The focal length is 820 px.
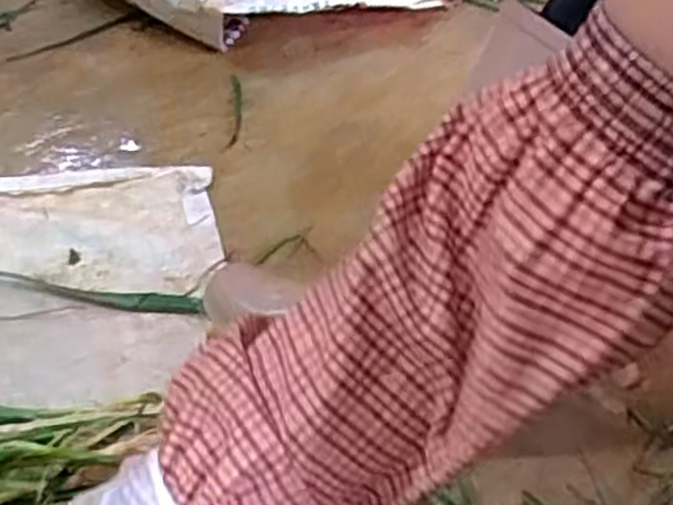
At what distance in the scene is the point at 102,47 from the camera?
3.508 ft

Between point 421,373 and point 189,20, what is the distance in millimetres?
818

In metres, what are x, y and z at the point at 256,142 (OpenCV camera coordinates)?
(-0.092, -0.127, 0.935)

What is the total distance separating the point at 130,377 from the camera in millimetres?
684

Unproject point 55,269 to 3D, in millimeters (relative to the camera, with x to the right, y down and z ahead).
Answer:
(-267, 16, 768)

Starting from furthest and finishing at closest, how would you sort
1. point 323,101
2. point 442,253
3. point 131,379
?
point 323,101
point 131,379
point 442,253

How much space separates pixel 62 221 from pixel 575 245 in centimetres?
63.7

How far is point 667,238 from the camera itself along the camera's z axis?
266 millimetres

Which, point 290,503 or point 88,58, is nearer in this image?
point 290,503

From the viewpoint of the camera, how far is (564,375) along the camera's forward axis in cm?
28.2

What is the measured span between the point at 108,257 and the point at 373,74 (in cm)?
47.1

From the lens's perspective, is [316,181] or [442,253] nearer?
[442,253]

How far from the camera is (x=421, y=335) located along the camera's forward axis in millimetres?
309

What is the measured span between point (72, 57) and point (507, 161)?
2.894ft

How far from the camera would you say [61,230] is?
793 millimetres

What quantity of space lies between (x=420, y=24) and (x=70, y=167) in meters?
0.569

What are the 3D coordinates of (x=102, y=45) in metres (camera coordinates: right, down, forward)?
(-0.314, -0.279, 1.075)

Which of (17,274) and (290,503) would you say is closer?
(290,503)

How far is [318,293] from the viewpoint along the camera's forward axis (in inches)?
13.07

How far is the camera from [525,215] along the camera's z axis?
0.276 m

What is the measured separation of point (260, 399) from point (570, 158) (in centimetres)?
15.0

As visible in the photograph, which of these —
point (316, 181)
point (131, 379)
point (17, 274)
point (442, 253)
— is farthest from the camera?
point (316, 181)

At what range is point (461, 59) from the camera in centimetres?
108.7
